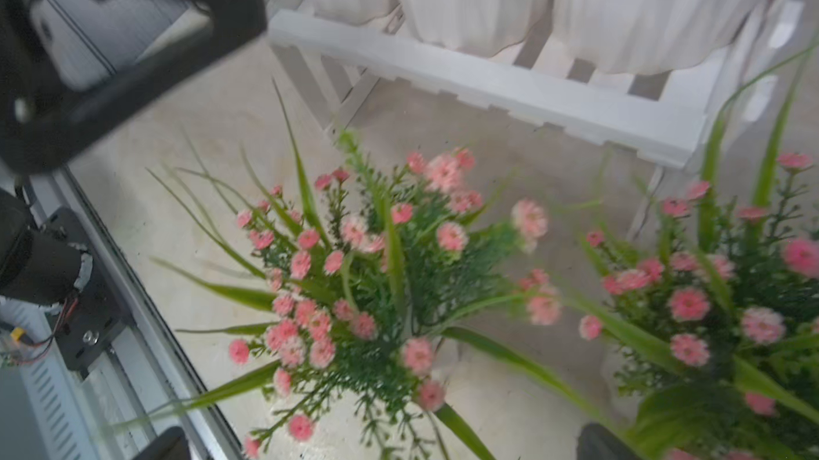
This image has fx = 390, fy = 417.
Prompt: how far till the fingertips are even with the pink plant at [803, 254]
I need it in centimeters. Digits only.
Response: 5.4

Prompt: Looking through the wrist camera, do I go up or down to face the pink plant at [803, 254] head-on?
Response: up

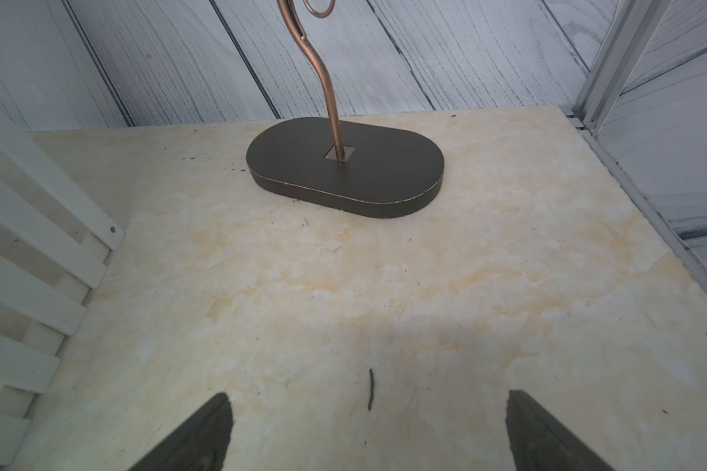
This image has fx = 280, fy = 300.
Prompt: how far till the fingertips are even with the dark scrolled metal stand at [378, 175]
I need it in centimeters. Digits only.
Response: 18.9

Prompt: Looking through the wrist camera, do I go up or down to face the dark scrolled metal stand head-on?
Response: up

